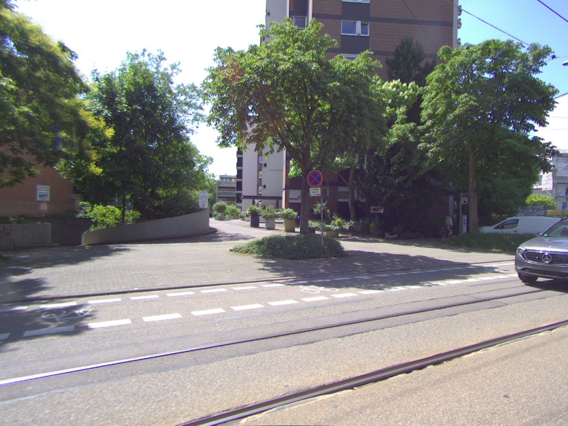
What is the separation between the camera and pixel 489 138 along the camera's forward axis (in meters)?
18.0

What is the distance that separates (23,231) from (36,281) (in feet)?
25.2

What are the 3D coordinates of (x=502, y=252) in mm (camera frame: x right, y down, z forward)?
(9903, 1704, 15587)

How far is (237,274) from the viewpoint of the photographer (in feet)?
29.1

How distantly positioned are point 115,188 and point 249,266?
14056 mm

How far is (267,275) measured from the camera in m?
8.77

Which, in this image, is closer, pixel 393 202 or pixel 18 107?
pixel 18 107

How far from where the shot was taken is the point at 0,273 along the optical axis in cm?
816

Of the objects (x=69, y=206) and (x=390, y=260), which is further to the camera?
(x=69, y=206)

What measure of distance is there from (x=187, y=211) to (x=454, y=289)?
65.4 feet

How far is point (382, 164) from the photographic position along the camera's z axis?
2286 centimetres

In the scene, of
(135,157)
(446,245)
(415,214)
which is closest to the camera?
(446,245)

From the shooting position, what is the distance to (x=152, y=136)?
23.0 metres

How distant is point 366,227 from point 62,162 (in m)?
18.2

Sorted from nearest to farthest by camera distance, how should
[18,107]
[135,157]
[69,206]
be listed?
[18,107] < [135,157] < [69,206]

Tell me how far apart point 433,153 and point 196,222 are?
52.7ft

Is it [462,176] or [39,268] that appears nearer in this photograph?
[39,268]

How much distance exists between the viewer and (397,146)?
2211 cm

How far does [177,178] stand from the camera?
2600cm

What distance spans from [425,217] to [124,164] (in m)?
20.2

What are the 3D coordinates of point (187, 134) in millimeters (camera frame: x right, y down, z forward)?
(-7076, -5554, 25930)

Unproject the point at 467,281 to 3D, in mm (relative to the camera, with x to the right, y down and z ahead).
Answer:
(4224, 1521, 7951)

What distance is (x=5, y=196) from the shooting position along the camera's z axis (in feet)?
91.2
